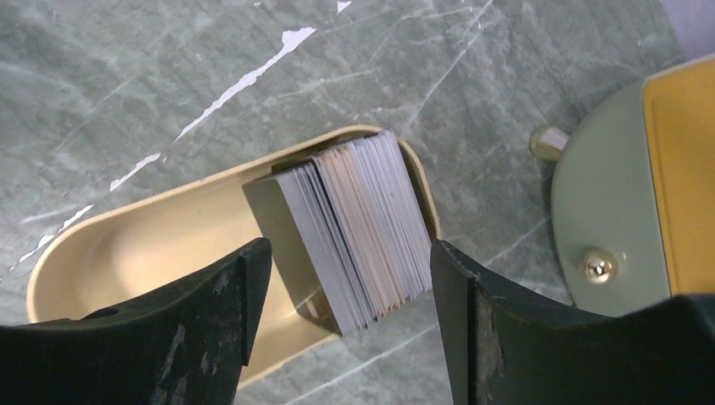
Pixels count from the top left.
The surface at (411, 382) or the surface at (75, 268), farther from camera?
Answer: I'd go with the surface at (411, 382).
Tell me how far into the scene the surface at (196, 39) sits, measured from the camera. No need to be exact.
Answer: The camera is 8 in from the surface at (196, 39).
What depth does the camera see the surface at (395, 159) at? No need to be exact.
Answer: That's 7 in.
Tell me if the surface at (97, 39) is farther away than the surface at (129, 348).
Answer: Yep.
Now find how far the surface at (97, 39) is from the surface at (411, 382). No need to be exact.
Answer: That's roughly 11 in.
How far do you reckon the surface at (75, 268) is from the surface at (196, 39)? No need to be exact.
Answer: Approximately 5 in.
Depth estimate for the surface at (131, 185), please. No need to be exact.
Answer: The surface at (131, 185) sits about 8 in away.
